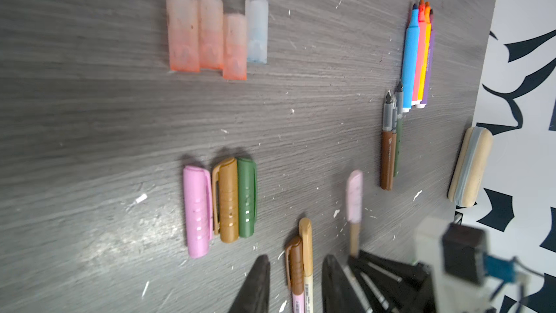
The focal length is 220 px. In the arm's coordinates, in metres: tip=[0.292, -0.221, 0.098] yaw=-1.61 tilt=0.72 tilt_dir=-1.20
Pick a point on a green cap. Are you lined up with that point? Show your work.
Green cap: at (248, 200)
Where the gripper would land if it went straight down: (221, 204)
Offset right in the picture: about 0.019 m
Offset up in the picture: about -0.002 m
Picture right, in the arm's axes = (cos(yaw), sin(yaw)) = (cos(-1.61), sin(-1.61)) = (-0.039, -0.999)
Picture up, in the arm's axes = (-sin(yaw), cos(yaw)) = (0.999, -0.039)
Move = offset right * picture right + offset up * picture up = 0.019 * (-0.039, -0.999) + (-0.002) * (0.999, -0.039) = (-0.003, -0.019) m
Target = tip + move = (0.292, -0.221) + (-0.003, -0.019) = (0.289, -0.240) m
Distance to move = sqrt((-0.003)^2 + (-0.019)^2) = 0.019 m
Lined up (within 0.02 m)? 0.019 < 0.02, so yes
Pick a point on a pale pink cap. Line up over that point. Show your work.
Pale pink cap: at (211, 4)
Where the gripper would land if it went straight down: (221, 204)
Offset right in the picture: about -0.001 m
Offset up in the picture: about 0.116 m
Picture right, in the arm's axes = (cos(yaw), sin(yaw)) = (cos(-1.61), sin(-1.61)) = (-0.039, -0.999)
Picture up, in the arm's axes = (-sin(yaw), cos(yaw)) = (0.999, -0.039)
Move = offset right * picture right + offset up * picture up = -0.001 * (-0.039, -0.999) + 0.116 * (0.999, -0.039) = (0.116, -0.004) m
Target = tip + move = (0.292, -0.221) + (0.116, -0.004) = (0.408, -0.225) m
Distance to move = sqrt(0.116^2 + (-0.004)^2) = 0.116 m
Lined up to begin with (within 0.02 m)? 0.116 >= 0.02, so no
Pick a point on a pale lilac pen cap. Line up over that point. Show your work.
Pale lilac pen cap: at (355, 180)
Where the gripper would land if it went straight down: (221, 204)
Offset right in the picture: about 0.166 m
Offset up in the picture: about -0.024 m, ignoring height (the point only appears above the landing spot because of the viewpoint)
Picture right, in the arm's axes = (cos(yaw), sin(yaw)) = (cos(-1.61), sin(-1.61)) = (-0.039, -0.999)
Picture up, in the arm's axes = (-sin(yaw), cos(yaw)) = (0.999, -0.039)
Move = offset right * picture right + offset up * picture up = 0.166 * (-0.039, -0.999) + (-0.024) * (0.999, -0.039) = (-0.030, -0.165) m
Target = tip + move = (0.292, -0.221) + (-0.030, -0.165) = (0.262, -0.386) m
Distance to move = sqrt((-0.030)^2 + (-0.165)^2) = 0.168 m
Lined up to begin with (within 0.02 m)? 0.168 >= 0.02, so no
